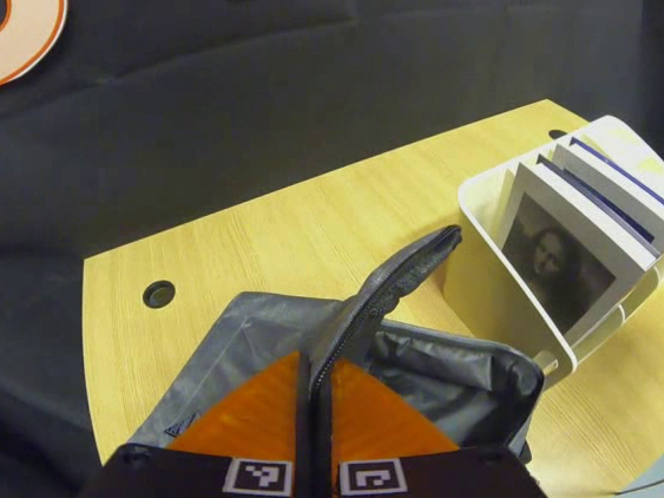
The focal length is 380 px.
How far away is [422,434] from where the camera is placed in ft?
0.307

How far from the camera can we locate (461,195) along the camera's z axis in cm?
38.3

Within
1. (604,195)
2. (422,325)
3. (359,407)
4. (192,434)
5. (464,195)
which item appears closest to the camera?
(192,434)

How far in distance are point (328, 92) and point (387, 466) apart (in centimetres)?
57.8

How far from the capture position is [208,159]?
1.817 ft

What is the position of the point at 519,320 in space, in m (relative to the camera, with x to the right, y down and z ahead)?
(0.192, 0.088, 0.348)

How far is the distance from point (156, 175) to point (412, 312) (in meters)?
0.448

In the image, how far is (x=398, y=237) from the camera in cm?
58.9

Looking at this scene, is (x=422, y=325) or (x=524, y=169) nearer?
(x=524, y=169)

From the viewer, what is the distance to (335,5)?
416 millimetres

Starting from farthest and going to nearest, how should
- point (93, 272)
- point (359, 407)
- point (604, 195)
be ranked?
1. point (93, 272)
2. point (604, 195)
3. point (359, 407)

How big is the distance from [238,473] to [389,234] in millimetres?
544

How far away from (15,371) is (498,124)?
128.0 centimetres

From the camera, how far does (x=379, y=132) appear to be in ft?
2.197

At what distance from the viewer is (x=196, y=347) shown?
49.3 cm

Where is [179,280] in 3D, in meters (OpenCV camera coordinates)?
(-0.244, 0.062, 0.573)

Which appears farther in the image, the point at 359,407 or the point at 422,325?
the point at 422,325

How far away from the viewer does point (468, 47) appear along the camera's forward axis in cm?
58.4

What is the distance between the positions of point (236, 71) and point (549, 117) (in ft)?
2.500

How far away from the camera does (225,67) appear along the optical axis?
1.419 ft

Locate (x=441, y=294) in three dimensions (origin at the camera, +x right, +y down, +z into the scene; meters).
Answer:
(0.156, 0.076, 0.520)

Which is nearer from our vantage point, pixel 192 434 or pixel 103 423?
pixel 192 434

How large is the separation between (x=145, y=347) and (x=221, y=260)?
0.202 m
